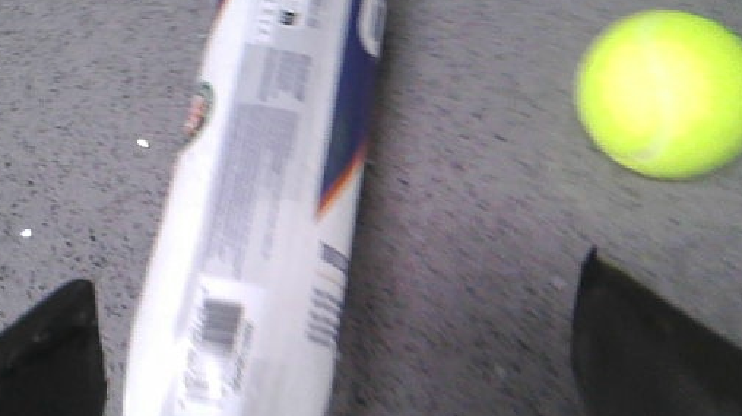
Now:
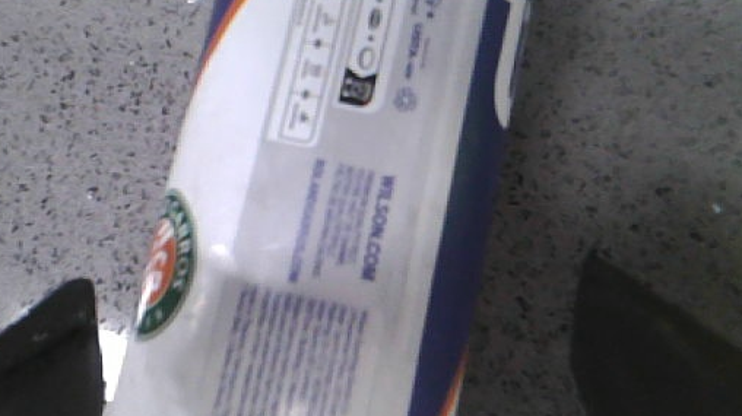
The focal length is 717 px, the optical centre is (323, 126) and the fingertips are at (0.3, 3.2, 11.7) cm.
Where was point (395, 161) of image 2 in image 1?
[309, 49]
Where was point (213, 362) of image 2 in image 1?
[223, 138]
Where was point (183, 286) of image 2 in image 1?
[206, 114]
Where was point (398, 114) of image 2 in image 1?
[309, 29]
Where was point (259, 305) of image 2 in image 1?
[245, 111]
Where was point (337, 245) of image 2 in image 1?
[282, 84]
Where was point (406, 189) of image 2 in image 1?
[316, 61]
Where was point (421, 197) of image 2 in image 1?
[324, 65]
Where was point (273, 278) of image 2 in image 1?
[252, 98]
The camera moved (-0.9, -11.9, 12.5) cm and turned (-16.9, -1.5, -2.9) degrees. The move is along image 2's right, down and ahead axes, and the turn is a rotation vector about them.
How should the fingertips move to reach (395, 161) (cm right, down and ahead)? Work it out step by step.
Same point in image 1: (309, 49)
Lens distortion: small
Without the rotation = (309, 49) rotated by (16.9, 1.5, 2.9) degrees = (337, -179)
Disparity in y = -179 − 161 = -340 px
Pixels from centre = -179 − 126 = -305 px
Depth = (focal length × move down − pixels from centre × move ahead) / disparity = (717 × (-11.9) − (-305) × 12.5) / (-340) = (-8532.3 − (-3812.5)) / (-340) = -4719.8 / (-340) = 13.9 cm
Right of the camera = (x − centre x) × depth / focal length = (395 − 323) × 13.9 / 717 = 1.4 cm
Down from the camera = (y − centre y) × depth / focal length = (161 − 126) × 13.9 / 717 = 0.7 cm
From the fingertips = (right, down, depth) − fingertips = (1.4, 0.7, 13.9) − (0.3, 3.2, 11.7) = (1.1, -2.5, 2.2) cm
Between the fingers? no
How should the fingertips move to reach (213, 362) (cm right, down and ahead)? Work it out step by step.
Same point in image 1: (223, 138)
Lens distortion: small
Without the rotation = (223, 138) rotated by (16.9, 1.5, 2.9) degrees = (244, -83)
Disparity in y = -83 − 362 = -445 px
Pixels from centre = -83 − 126 = -209 px
Depth = (focal length × move down − pixels from centre × move ahead) / disparity = (717 × (-11.9) − (-209) × 12.5) / (-445) = (-8532.3 − (-2612.5)) / (-445) = -5919.8 / (-445) = 13.3 cm
Right of the camera = (x − centre x) × depth / focal length = (213 − 323) × 13.3 / 717 = -2.0 cm
Down from the camera = (y − centre y) × depth / focal length = (362 − 126) × 13.3 / 717 = 4.4 cm
From the fingertips = (right, down, depth) − fingertips = (-2.0, 4.4, 13.3) − (0.3, 3.2, 11.7) = (-2.3, 1.2, 1.6) cm
Between the fingers? maybe
